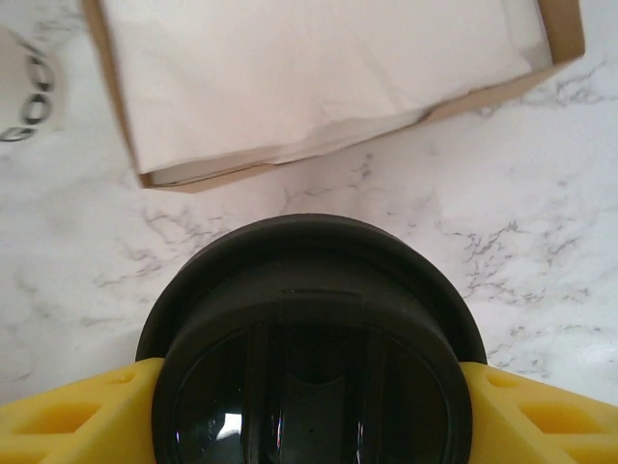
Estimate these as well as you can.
(1) For this image, determine the depth of the point at (261, 114).
Solution: 188 millimetres
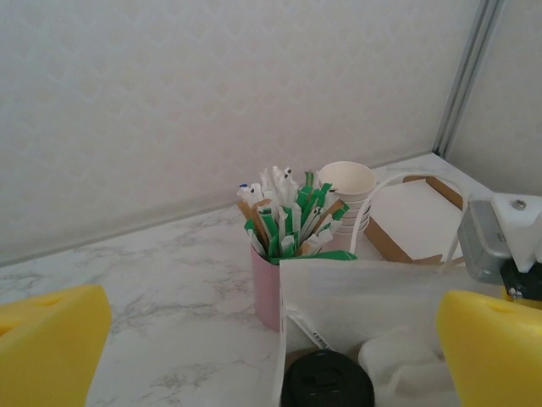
(2) For this image, determine the depth of the point at (412, 151).
Solution: 948 millimetres
